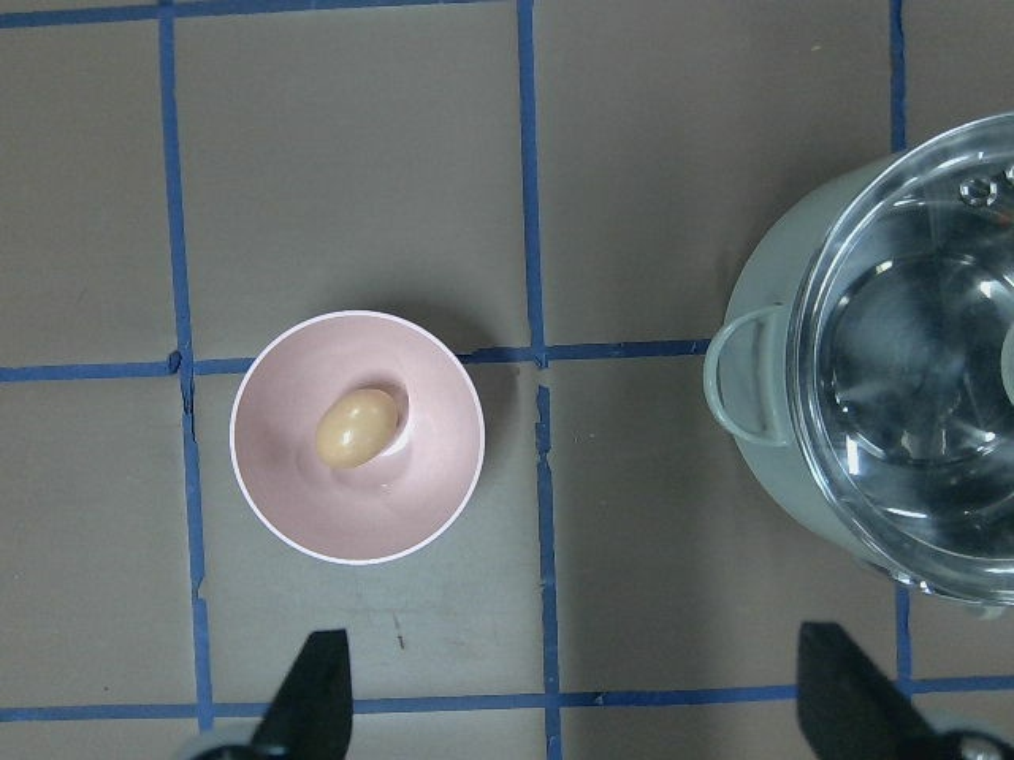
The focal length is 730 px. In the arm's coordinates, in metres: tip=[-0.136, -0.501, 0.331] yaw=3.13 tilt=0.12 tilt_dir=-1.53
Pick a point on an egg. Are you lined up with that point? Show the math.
Egg: at (357, 428)
Where the gripper would land: (537, 469)
Error right in the image ≈ -0.111 m
Error up in the image ≈ 0.033 m
Image right, in the arm's axes = (cos(yaw), sin(yaw)) = (cos(3.13), sin(3.13)) = (-1.000, 0.012)
Image up, in the arm's axes = (-sin(yaw), cos(yaw)) = (-0.012, -1.000)
Move = error right × image right + error up × image up = -0.111 × (-1.000, 0.012) + 0.033 × (-0.012, -1.000) = (0.111, -0.034) m
Goal = tip + move = (-0.136, -0.501) + (0.111, -0.034) = (-0.025, -0.535) m
Distance to move = √(0.111² + (-0.034)²) = 0.116 m
Lined up (within 0.02 m)? 0.116 ≥ 0.02, so no
